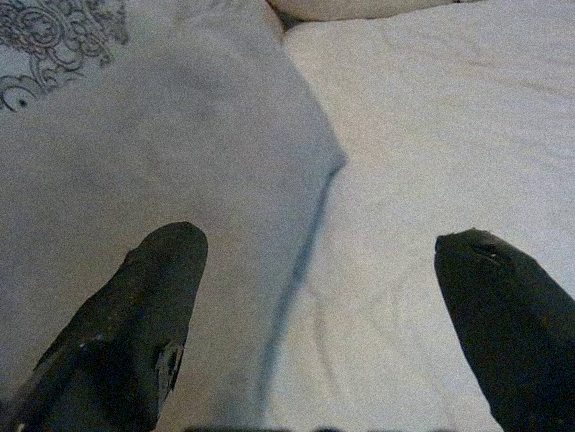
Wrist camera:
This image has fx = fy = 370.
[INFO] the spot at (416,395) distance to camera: 0.274 meters
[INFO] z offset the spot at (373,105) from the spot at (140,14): 0.164 meters
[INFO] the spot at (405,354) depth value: 0.294 meters
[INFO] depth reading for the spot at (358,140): 0.523 meters
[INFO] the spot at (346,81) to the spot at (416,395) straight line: 0.555 meters
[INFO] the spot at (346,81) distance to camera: 0.673 meters
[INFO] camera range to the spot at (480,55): 0.681 meters
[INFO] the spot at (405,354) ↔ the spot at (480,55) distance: 0.625 meters
